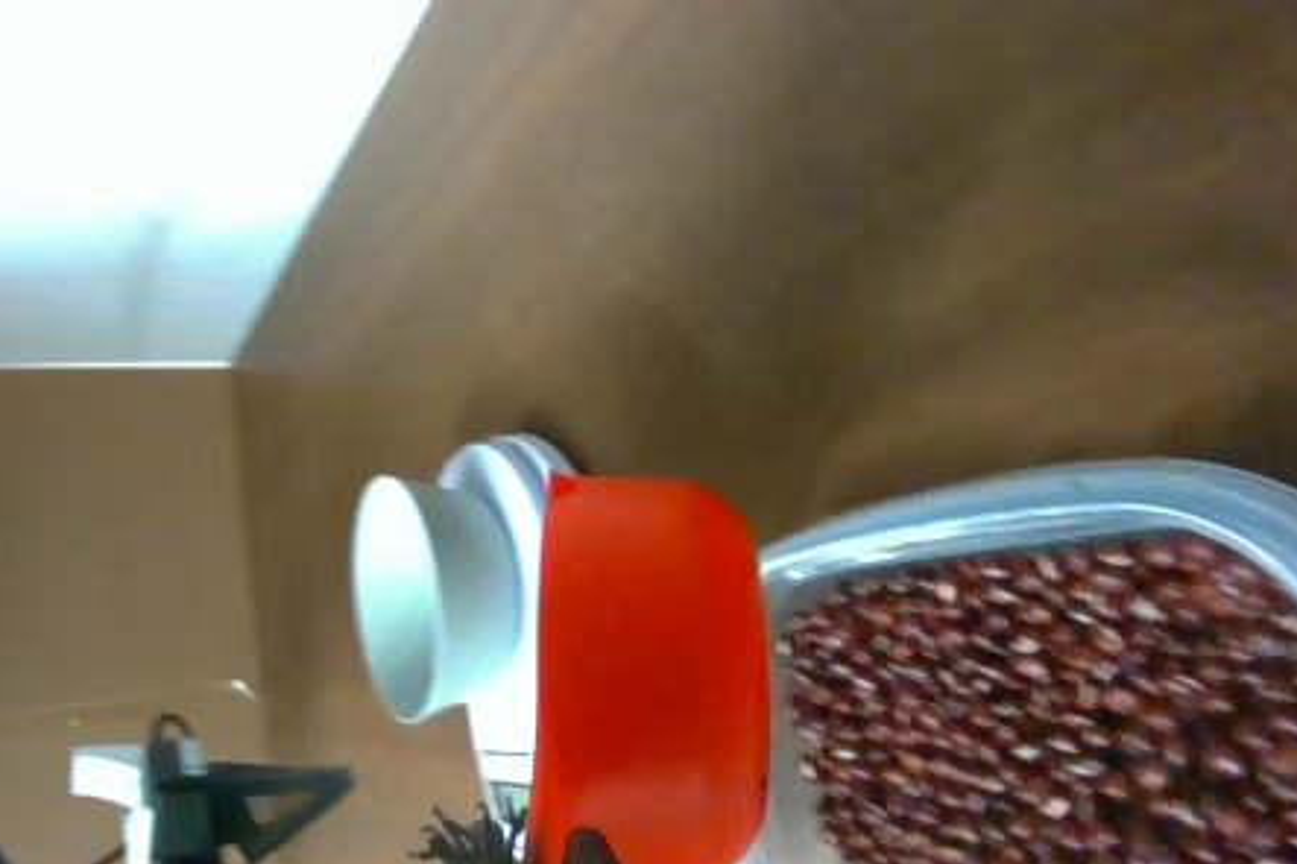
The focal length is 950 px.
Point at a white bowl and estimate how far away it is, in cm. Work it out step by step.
Pixel: (431, 555)
Endpoints: (424, 485), (446, 706)
Span in pixels = sqrt((446 - 424)^2 + (706 - 485)^2) = 222 px
Actual span ≈ 10.2 cm
Distance from the camera = focal length * actual span / span in pixels = 950 * 10.2 / 222 = 43.6 cm
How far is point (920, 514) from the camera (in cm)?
20.2
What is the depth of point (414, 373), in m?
0.668
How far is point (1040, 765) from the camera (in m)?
0.213
